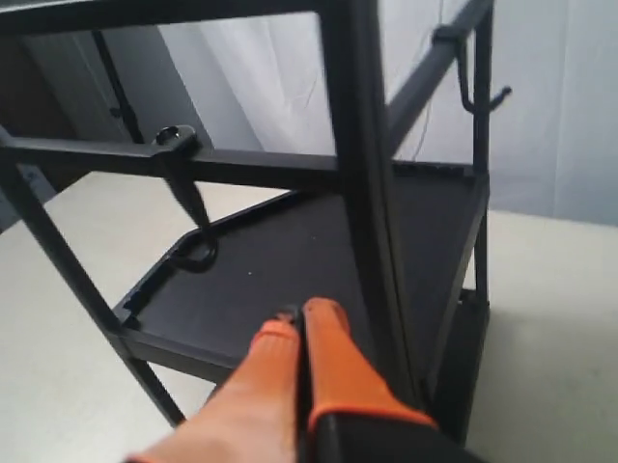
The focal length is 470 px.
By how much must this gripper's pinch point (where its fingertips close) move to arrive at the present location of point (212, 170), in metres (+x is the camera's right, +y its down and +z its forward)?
(-0.037, -0.048, 0.067)

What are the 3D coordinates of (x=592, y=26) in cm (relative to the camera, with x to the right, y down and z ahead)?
(30.2, -19.7, 50.9)

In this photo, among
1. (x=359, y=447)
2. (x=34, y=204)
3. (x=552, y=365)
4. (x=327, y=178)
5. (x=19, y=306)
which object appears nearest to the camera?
(x=359, y=447)

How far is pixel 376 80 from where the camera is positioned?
139 mm

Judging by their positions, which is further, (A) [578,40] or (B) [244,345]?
(A) [578,40]

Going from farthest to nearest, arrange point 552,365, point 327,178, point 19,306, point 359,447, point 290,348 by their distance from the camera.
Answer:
point 19,306 → point 552,365 → point 327,178 → point 290,348 → point 359,447

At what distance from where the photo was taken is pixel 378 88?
0.141 metres

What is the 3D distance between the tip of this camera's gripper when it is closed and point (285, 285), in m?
0.219

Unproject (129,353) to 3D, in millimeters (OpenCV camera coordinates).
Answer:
(-127, 101, 342)

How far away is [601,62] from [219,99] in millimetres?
646

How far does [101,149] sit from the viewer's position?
0.698 ft

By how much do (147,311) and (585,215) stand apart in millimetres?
571

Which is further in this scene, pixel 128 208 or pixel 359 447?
pixel 128 208

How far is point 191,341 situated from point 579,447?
0.316 m

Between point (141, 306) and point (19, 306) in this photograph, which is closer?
point (141, 306)

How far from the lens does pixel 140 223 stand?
0.818 meters

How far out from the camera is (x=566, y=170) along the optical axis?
620mm

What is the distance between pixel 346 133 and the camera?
0.472 ft

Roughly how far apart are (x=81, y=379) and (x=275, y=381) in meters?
0.575

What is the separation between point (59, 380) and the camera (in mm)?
572

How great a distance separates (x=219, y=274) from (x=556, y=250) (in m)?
0.406

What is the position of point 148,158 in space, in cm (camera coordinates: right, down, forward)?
(-6.4, -2.1, 19.2)

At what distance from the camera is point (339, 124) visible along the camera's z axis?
0.143 meters

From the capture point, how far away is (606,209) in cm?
61.7

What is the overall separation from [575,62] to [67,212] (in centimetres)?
86.0

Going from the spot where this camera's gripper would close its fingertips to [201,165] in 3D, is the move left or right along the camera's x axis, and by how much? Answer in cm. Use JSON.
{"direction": "left", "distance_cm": 4.2}

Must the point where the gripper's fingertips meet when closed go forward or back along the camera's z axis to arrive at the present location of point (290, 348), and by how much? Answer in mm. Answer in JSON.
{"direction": "back", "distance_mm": 29}
